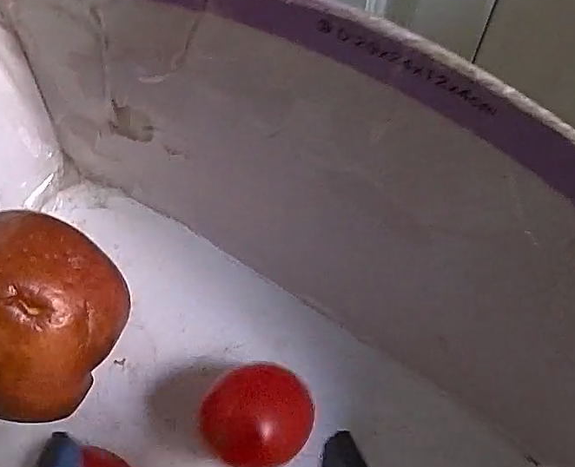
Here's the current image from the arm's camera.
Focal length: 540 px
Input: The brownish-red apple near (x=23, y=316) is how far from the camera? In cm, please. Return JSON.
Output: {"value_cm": 12.8}
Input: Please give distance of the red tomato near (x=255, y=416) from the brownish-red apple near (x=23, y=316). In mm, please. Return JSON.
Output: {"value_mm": 71}
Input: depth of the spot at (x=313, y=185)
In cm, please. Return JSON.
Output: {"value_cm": 14.5}
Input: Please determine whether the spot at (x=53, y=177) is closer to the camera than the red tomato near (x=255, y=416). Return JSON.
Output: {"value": false}
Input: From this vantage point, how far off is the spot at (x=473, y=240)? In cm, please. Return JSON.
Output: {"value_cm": 12.4}
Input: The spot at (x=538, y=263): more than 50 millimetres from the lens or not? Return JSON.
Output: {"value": true}
